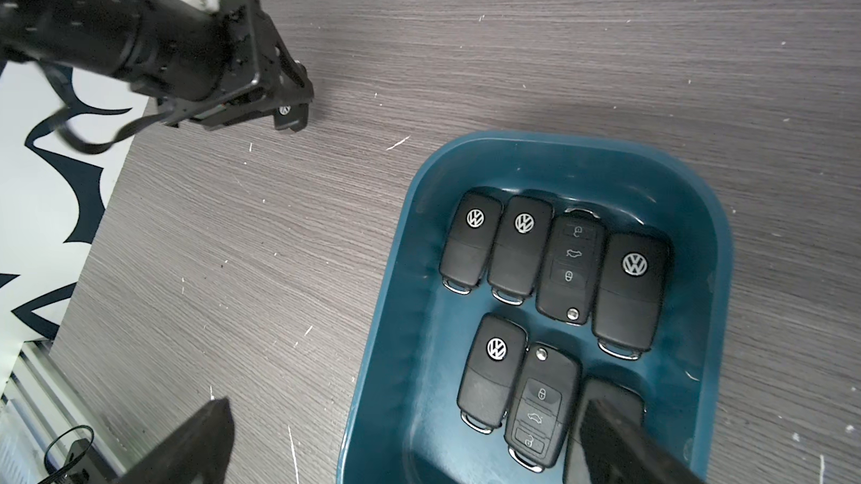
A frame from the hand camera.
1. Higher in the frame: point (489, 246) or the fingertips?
Point (489, 246).
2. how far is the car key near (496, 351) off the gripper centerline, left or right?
48 millimetres right.
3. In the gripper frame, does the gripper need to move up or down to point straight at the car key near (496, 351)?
Down.
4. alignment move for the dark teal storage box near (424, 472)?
3 millimetres right / 179 millimetres down.
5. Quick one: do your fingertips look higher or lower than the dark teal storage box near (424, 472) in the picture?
Higher.
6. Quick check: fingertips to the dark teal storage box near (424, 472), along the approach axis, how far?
87 millimetres.
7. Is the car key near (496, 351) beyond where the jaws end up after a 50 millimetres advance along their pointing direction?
Yes.
